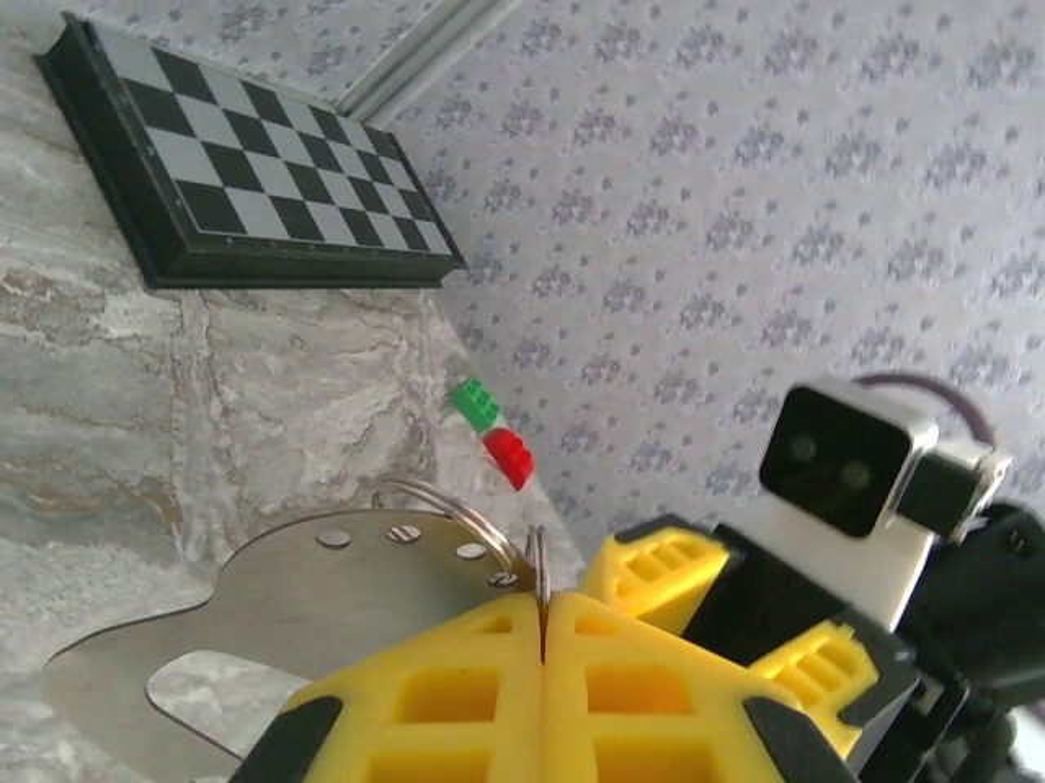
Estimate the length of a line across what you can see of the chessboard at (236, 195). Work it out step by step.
Actual size ≈ 34.8 cm
Edges: (76, 138), (446, 272)
Apparent size = sqrt((446 - 76)^2 + (272 - 138)^2) = 394 px
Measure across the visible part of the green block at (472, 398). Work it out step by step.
Actual size ≈ 4.9 cm
Edges: (460, 385), (492, 422)
Apparent size = sqrt((492 - 460)^2 + (422 - 385)^2) = 49 px
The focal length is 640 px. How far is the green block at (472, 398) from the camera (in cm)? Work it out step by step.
Depth = focal length * actual size / apparent size = 640 * 4.9 / 49 = 64.0 cm
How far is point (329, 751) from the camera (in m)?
0.056
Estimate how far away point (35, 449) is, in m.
0.309
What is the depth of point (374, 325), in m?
0.589
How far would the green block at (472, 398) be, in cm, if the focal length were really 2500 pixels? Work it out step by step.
Depth = focal length * actual size / apparent size = 2500 * 4.9 / 49 = 250.0 cm
